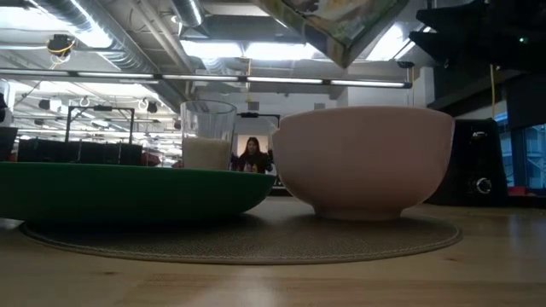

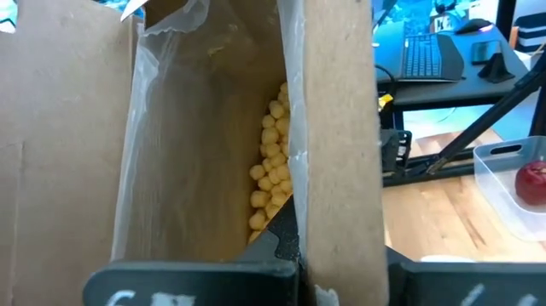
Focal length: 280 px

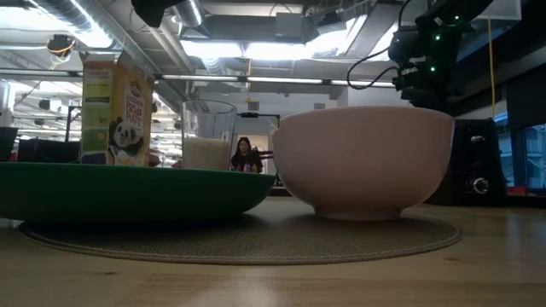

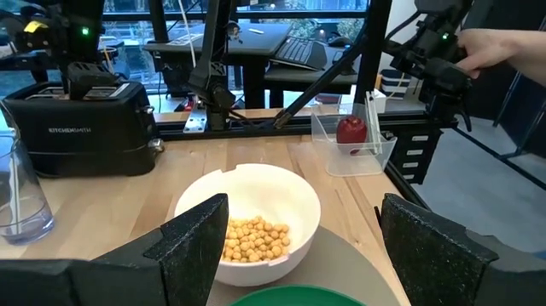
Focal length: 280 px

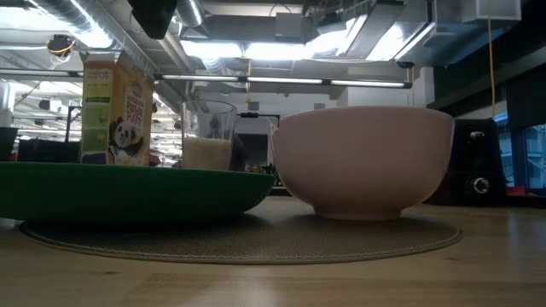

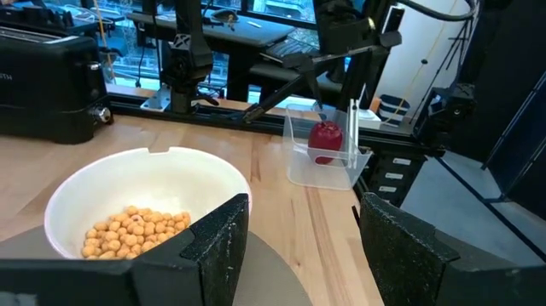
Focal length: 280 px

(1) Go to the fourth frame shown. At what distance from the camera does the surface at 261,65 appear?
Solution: Roughly 36.4 inches.
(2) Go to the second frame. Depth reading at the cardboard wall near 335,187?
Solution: Somewhere near 2.2 inches.
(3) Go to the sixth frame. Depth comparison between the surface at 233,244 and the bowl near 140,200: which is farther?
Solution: The bowl near 140,200 is further.
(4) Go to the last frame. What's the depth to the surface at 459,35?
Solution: Maybe 115.4 inches.
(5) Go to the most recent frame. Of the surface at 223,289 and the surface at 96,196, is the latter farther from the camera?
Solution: Yes
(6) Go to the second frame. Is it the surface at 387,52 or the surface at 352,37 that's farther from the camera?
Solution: The surface at 387,52 sits farther back.
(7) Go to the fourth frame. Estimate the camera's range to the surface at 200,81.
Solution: 23.6 inches from the camera.
